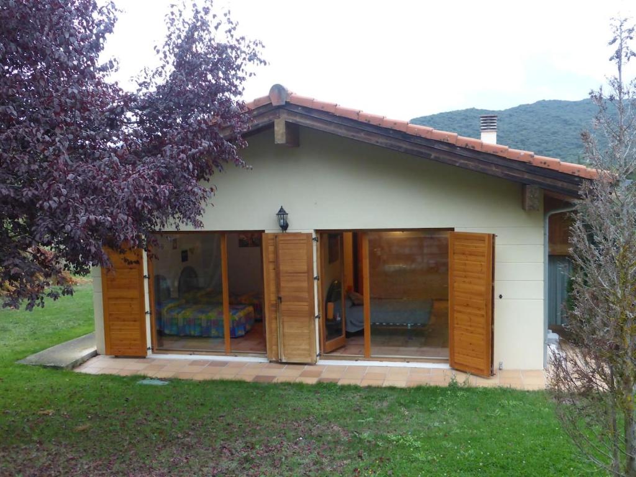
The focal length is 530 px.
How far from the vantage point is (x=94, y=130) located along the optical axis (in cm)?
546

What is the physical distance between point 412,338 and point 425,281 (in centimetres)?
103

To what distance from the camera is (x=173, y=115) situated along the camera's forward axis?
5.89 metres

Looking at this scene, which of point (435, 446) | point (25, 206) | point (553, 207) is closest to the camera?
point (25, 206)

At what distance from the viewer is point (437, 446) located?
5.50 meters

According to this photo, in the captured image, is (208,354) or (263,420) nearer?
(263,420)

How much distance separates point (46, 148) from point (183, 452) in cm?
335

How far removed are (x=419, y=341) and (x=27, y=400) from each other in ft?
19.5

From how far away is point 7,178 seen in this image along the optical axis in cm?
441

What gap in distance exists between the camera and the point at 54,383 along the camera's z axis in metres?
8.20

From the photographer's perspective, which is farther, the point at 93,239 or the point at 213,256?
the point at 213,256

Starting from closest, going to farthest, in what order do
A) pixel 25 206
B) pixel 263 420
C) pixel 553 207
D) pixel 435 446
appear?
pixel 25 206, pixel 435 446, pixel 263 420, pixel 553 207

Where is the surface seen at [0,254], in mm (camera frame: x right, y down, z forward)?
(-2644, 132, 4434)

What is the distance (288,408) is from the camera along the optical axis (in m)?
6.87

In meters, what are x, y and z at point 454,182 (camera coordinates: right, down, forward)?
(2.09, -0.85, 8.15)

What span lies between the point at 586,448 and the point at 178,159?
4.88 metres

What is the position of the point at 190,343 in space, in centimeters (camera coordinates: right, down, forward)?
(-233, 193, 976)

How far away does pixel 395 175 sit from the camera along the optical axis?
8375mm

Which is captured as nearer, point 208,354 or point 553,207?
point 553,207

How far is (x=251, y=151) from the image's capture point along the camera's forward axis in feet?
29.1

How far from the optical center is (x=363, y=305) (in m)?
9.01

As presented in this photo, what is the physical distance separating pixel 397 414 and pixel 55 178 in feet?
15.0

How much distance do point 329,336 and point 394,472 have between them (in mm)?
4261
